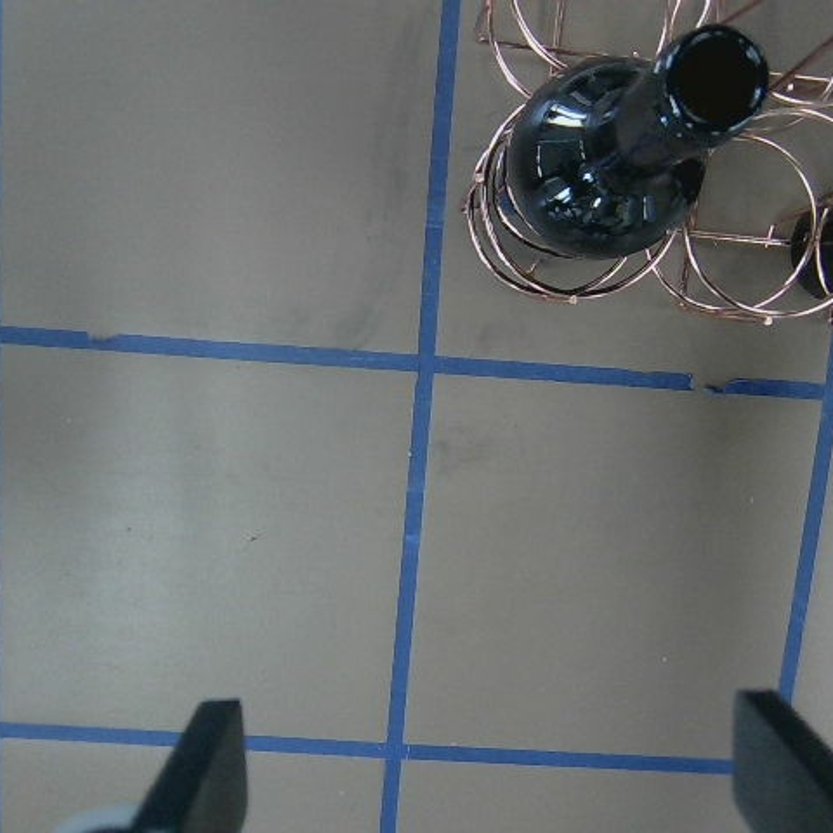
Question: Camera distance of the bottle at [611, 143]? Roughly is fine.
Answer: Approximately 25 centimeters.

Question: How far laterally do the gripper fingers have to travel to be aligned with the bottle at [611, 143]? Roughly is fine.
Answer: 5 centimeters right.

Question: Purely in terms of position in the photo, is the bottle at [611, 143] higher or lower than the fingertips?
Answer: Higher.

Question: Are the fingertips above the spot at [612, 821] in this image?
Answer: Yes.

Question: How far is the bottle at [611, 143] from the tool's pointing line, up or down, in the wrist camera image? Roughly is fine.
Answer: 13 centimeters up.

